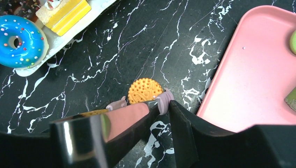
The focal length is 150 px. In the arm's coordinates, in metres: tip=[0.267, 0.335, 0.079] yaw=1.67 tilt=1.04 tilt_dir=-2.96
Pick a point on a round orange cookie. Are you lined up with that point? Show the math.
Round orange cookie: at (145, 91)
Where the gripper would land if lowered straight down: (148, 105)
Error right in the image: about -0.002 m
Error up in the image: about 0.019 m
Image right, in the arm's axes = (cos(yaw), sin(yaw)) = (cos(1.67), sin(1.67)) = (-0.099, 0.995)
Image up, in the arm's axes = (-sin(yaw), cos(yaw)) = (-0.995, -0.099)
Move = error right * image right + error up * image up = -0.002 * (-0.099, 0.995) + 0.019 * (-0.995, -0.099) = (-0.019, -0.004) m
Target = tip + move = (0.267, 0.335) + (-0.019, -0.004) = (0.248, 0.331) m
Distance to move = sqrt((-0.019)^2 + (-0.004)^2) = 0.019 m
Lined up (within 0.02 m)? 0.019 < 0.02, so yes
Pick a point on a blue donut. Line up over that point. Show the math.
Blue donut: at (19, 42)
Where the gripper would land if lowered straight down: (148, 105)
Error right in the image: about -0.167 m
Error up in the image: about 0.084 m
Image right, in the arm's axes = (cos(yaw), sin(yaw)) = (cos(1.67), sin(1.67)) = (-0.099, 0.995)
Image up, in the arm's axes = (-sin(yaw), cos(yaw)) = (-0.995, -0.099)
Move = error right * image right + error up * image up = -0.167 * (-0.099, 0.995) + 0.084 * (-0.995, -0.099) = (-0.067, -0.174) m
Target = tip + move = (0.267, 0.335) + (-0.067, -0.174) = (0.200, 0.161) m
Distance to move = sqrt((-0.067)^2 + (-0.174)^2) = 0.186 m
Lined up before the move (within 0.02 m)? 0.186 >= 0.02, so no
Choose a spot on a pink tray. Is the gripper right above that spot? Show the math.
Pink tray: at (251, 80)
Where the gripper would land if lowered straight down: (148, 105)
Error right in the image: about 0.139 m
Error up in the image: about 0.031 m
Image right, in the arm's axes = (cos(yaw), sin(yaw)) = (cos(1.67), sin(1.67)) = (-0.099, 0.995)
Image up, in the arm's axes = (-sin(yaw), cos(yaw)) = (-0.995, -0.099)
Move = error right * image right + error up * image up = 0.139 * (-0.099, 0.995) + 0.031 * (-0.995, -0.099) = (-0.045, 0.135) m
Target = tip + move = (0.267, 0.335) + (-0.045, 0.135) = (0.222, 0.470) m
Distance to move = sqrt((-0.045)^2 + 0.135^2) = 0.142 m
Lined up (within 0.02 m)? 0.142 >= 0.02, so no
